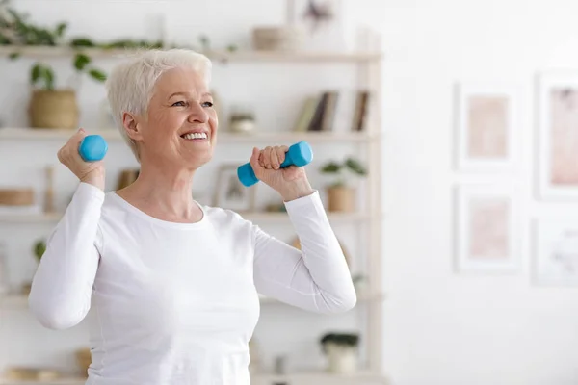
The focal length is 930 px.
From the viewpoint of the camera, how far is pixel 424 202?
15.8ft

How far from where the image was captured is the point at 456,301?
191 inches

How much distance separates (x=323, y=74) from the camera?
4797 millimetres

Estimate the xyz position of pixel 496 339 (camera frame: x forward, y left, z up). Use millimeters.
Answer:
(4867, -1089, -771)

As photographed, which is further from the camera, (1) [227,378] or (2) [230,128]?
(2) [230,128]

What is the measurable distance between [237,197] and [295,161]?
285 centimetres

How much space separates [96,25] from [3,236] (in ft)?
3.80

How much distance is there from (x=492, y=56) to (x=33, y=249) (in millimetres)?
2559

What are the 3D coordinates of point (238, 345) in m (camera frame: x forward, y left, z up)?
(1.72, 0.09, -0.28)

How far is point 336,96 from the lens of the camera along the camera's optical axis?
4633 millimetres

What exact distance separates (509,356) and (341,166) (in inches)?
53.6

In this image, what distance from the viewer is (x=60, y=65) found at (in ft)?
15.3

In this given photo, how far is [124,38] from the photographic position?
4.70 m

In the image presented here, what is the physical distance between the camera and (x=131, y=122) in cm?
183

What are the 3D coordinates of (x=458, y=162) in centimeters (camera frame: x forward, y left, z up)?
(483, -88, 16)

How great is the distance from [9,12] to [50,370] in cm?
178

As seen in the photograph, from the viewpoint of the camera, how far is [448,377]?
4.84 meters

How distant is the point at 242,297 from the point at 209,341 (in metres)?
0.11

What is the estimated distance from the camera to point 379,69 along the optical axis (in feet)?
15.6

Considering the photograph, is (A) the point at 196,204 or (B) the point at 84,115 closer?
(A) the point at 196,204
